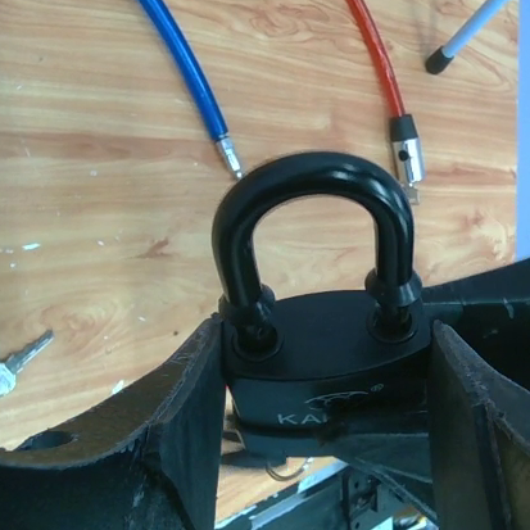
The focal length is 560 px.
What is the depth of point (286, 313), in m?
0.139
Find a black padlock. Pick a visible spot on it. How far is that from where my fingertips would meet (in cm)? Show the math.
Where the fingertips would meet: pixel (331, 336), depth ≈ 14.9 cm
Black padlock: pixel (325, 348), depth ≈ 13.1 cm
Forward = object depth − fingertip depth = 13.1 − 14.9 = -1.8 cm
Right of the fingertips ≈ -0.1 cm
Down from the fingertips ≈ 0.1 cm
Straight-line distance = √(forward² + right² + down²) = √((-1.8)² + (-0.1)² + 0.1²) = 1.8 cm
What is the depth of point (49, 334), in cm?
30.6
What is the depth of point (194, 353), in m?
0.115
